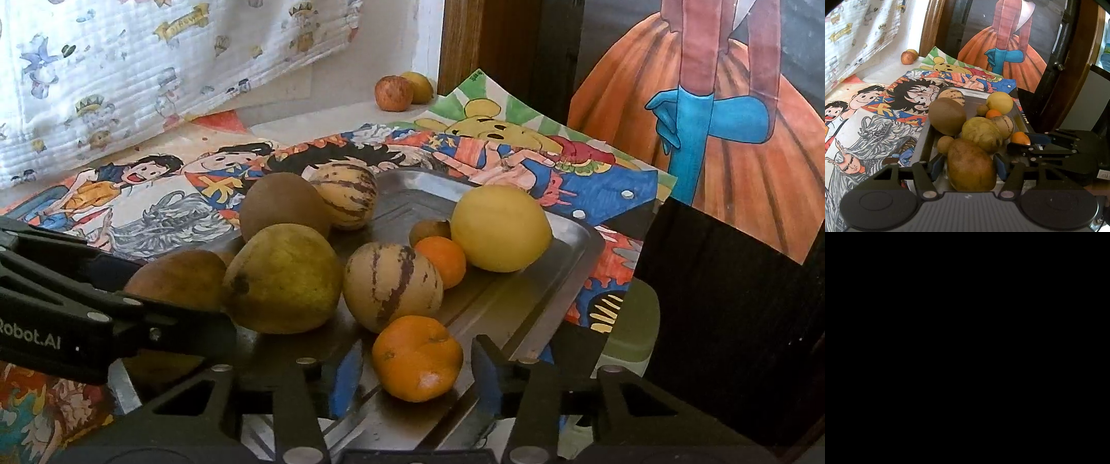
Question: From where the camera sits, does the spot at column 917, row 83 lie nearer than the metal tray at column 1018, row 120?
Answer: nope

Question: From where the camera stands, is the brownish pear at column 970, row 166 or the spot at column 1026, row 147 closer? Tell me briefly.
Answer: the brownish pear at column 970, row 166

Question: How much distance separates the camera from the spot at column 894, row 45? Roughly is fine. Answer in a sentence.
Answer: It's 42 centimetres away.

